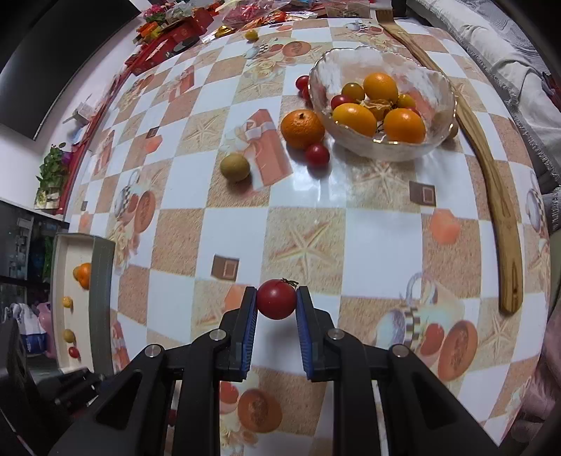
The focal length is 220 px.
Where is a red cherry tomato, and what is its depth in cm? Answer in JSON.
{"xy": [276, 299], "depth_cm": 11.0}
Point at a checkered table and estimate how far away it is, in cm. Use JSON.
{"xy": [382, 239], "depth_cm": 14.9}
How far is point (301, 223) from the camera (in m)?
0.169
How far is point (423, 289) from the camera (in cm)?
13.2
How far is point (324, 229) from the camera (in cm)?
16.3
